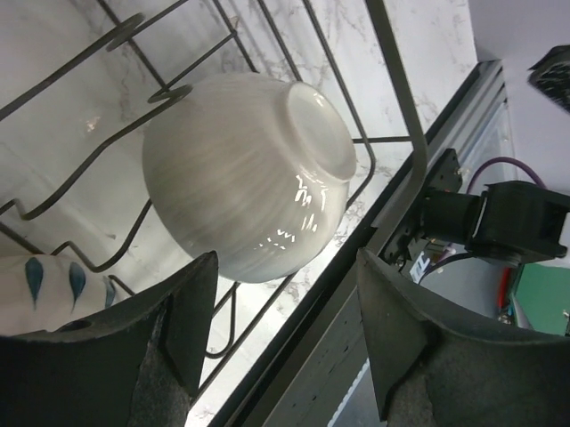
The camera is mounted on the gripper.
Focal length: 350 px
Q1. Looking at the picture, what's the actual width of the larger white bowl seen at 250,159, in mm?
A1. Around 103 mm.

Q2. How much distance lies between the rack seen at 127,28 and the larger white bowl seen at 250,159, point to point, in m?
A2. Around 0.129 m.

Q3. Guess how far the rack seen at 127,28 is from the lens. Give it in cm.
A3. Around 20.1 cm.

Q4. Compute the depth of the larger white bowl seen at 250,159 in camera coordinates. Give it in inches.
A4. Around 5.7 in.

